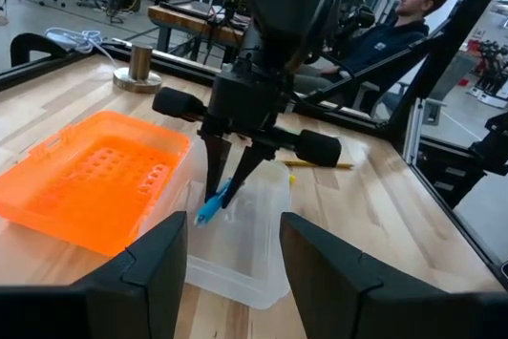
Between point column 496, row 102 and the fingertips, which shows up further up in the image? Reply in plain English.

Point column 496, row 102 is further up in the image.

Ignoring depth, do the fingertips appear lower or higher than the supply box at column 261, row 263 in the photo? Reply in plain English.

In the photo, the fingertips appear higher than the supply box at column 261, row 263.

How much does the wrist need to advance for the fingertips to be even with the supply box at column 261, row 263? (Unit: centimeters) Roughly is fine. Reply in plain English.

16 centimetres more.

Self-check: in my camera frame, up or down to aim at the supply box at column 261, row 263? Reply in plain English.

Direction: down.

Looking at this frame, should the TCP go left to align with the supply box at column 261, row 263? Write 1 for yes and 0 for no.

0

